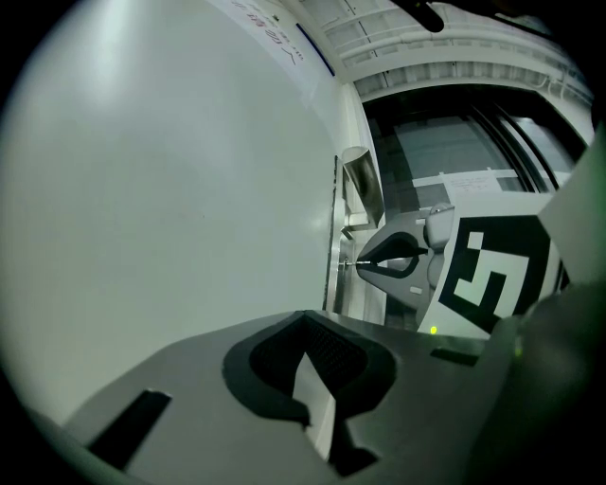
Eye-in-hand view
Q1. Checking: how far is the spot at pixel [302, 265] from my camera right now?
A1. 14.3 centimeters

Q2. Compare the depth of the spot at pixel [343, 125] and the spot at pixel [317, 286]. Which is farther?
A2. the spot at pixel [343, 125]

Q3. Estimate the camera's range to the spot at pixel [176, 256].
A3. 5.7 centimeters

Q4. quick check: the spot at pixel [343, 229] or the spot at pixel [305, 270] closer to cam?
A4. the spot at pixel [305, 270]

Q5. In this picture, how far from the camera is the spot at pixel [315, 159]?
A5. 18.4 centimeters

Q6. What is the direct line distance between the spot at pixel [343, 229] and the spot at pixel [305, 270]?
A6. 8.9 centimeters

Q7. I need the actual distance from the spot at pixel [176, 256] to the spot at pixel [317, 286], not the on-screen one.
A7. 14.0 centimeters

